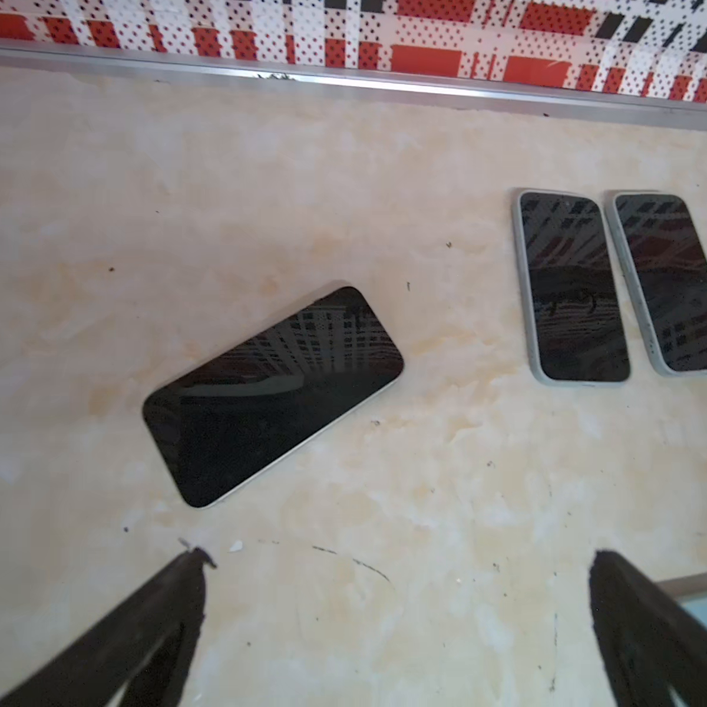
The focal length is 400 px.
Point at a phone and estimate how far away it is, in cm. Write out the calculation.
Position in the image: (572, 310)
Endpoints: (558, 192), (582, 384)
Size in the image = √((582 - 558)² + (384 - 192)²) = 193 px
Real size ≈ 14.9 cm
Distance = focal length × real size / size in the image = 400 × 14.9 / 193 = 30.9 cm
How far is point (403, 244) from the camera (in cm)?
29.7
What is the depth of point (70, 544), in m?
0.206
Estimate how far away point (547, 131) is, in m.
0.360
